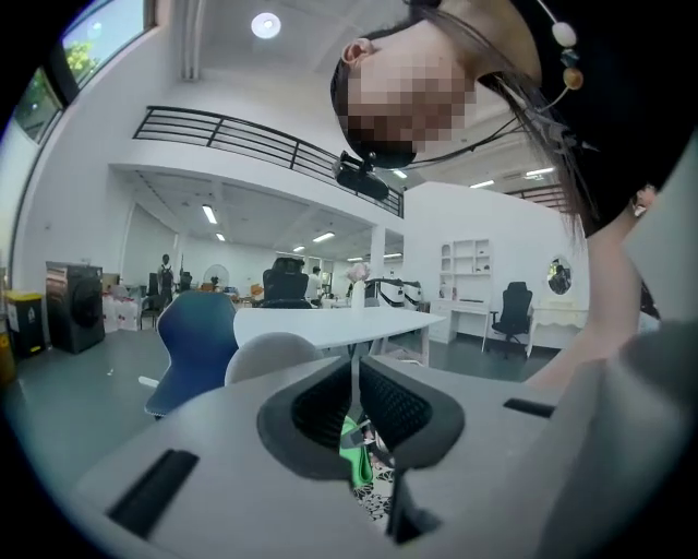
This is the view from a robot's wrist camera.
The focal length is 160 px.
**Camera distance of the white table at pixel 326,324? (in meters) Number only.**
0.66

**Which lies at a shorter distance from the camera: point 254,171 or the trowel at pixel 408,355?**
no trowel in view

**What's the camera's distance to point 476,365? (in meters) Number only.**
1.66

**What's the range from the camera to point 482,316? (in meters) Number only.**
2.53

